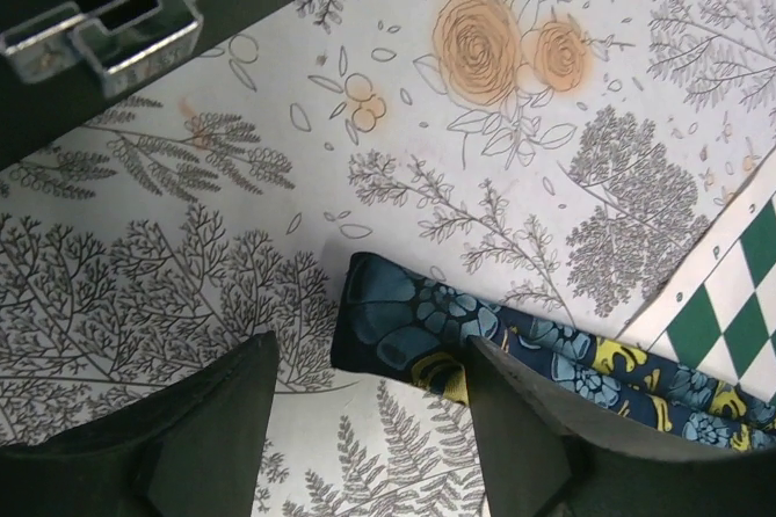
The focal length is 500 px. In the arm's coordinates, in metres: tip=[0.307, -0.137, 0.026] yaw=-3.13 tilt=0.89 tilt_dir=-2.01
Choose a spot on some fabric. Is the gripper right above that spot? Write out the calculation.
Fabric: pixel (410, 319)
Going straight down, the gripper lands at: (366, 346)
Error right in the picture ≈ 0.014 m
Error up in the picture ≈ 0.008 m
Picture right, in the arm's axes = (cos(yaw), sin(yaw)) = (cos(-3.13), sin(-3.13)) = (-1.000, -0.012)
Picture up, in the arm's axes = (-sin(yaw), cos(yaw)) = (0.012, -1.000)
Move = error right × picture right + error up × picture up = 0.014 × (-1.000, -0.012) + 0.008 × (0.012, -1.000) = (-0.014, -0.008) m
Goal = tip + move = (0.307, -0.137) + (-0.014, -0.008) = (0.293, -0.145) m
Distance to move = √((-0.014)² + (-0.008)²) = 0.016 m
Lined up (within 0.02 m)? 0.016 < 0.02, so yes
